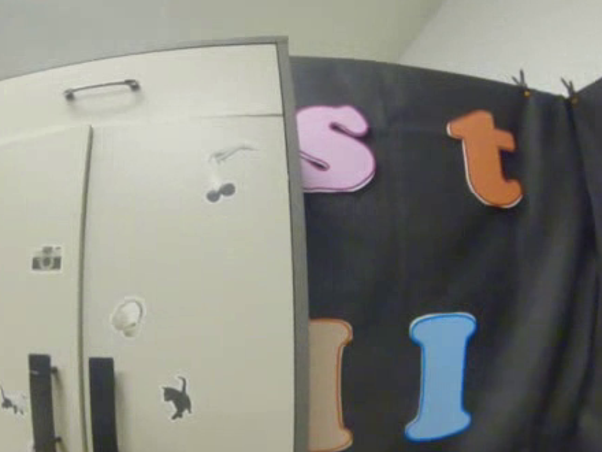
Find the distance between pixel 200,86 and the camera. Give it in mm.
605 millimetres
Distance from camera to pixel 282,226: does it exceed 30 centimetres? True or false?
true
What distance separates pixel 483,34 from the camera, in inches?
64.4 inches
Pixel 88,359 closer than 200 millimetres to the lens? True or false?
false
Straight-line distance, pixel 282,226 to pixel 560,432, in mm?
906 millimetres
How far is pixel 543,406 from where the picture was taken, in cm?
84.1 centimetres
